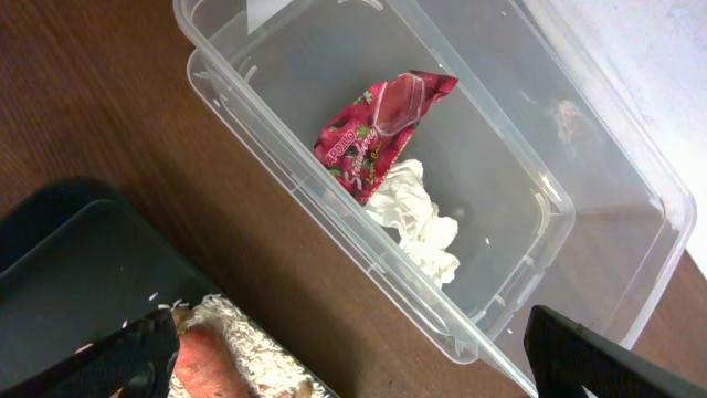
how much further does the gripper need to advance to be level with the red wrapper 194 mm
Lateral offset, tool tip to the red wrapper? right by 8 mm
